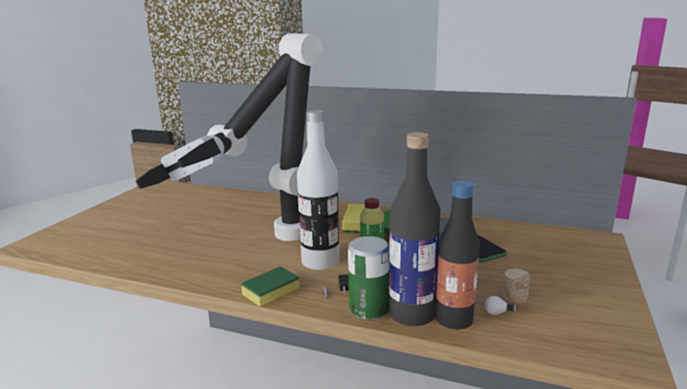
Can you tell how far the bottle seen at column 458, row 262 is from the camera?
Approximately 74.6 cm.
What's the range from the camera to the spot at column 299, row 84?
Maybe 102.0 cm.
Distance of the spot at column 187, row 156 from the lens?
Roughly 85.8 cm.
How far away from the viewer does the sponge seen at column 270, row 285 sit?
87.4 cm from the camera.
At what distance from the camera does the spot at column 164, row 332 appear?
I'd say 189.1 cm.
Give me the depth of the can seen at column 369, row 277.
Roughly 78.4 cm from the viewpoint.
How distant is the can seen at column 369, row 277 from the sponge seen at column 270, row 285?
approx 19.2 cm
